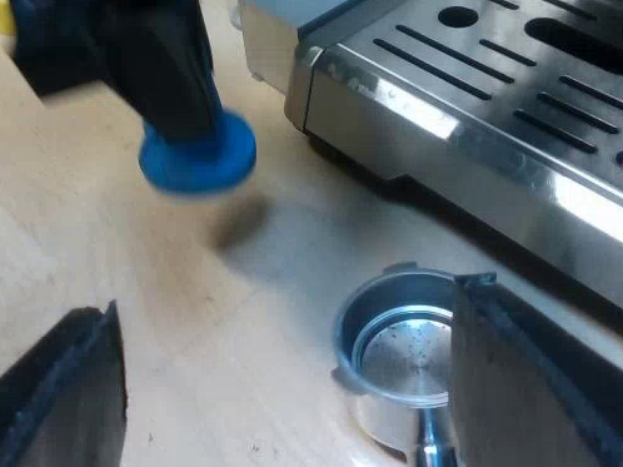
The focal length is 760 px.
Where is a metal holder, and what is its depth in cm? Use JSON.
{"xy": [400, 348], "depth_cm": 28.9}
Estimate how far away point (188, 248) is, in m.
0.36
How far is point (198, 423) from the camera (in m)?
0.29
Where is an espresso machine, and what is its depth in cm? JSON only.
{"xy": [482, 78], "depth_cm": 33.6}
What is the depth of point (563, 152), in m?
0.30
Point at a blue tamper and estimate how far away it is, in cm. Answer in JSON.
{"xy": [197, 157], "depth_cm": 30.8}
